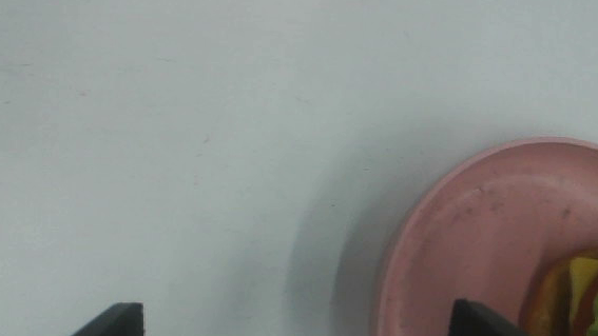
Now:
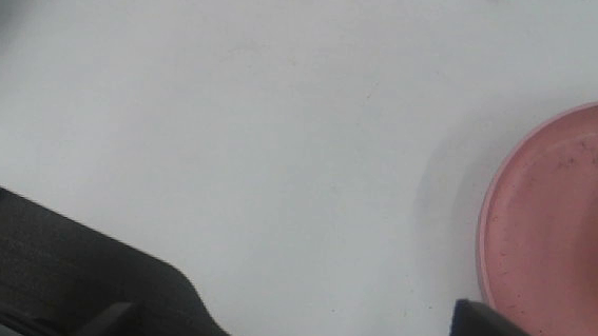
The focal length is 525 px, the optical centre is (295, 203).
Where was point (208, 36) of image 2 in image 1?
out of view
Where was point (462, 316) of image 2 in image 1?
on the gripper
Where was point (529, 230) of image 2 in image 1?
[430, 308]
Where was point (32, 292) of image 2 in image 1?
out of view
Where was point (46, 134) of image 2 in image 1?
out of view
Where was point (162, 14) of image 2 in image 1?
out of view
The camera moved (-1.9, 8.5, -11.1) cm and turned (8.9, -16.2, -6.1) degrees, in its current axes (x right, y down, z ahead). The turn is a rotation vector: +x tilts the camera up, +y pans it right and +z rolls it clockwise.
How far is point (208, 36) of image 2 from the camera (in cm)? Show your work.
Match in image 1: out of view, so can't triangulate
Depth by eye ~ 39.0 cm
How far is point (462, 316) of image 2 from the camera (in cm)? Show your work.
Match in image 1: it moves with the camera, so can't triangulate
Depth by eye ~ 11.2 cm
